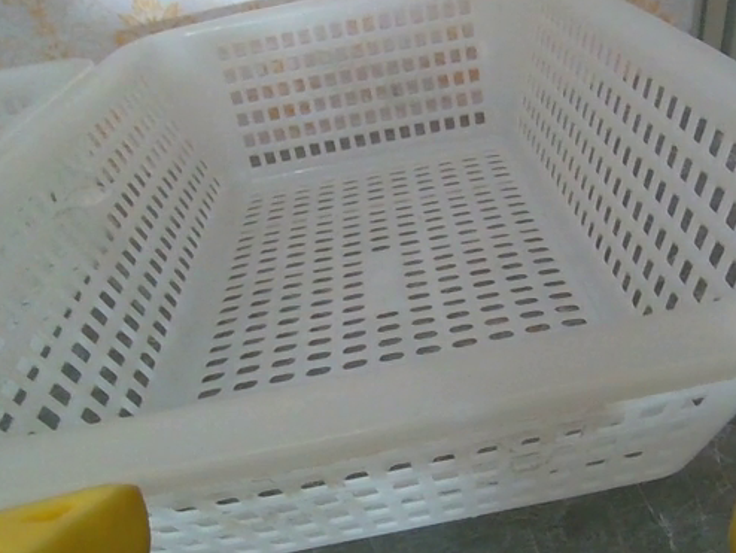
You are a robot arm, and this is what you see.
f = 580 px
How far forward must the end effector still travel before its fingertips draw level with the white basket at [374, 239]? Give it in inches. 9.3 in
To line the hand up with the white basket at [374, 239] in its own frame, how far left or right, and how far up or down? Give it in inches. Left by 1.4 in, then down by 1.6 in
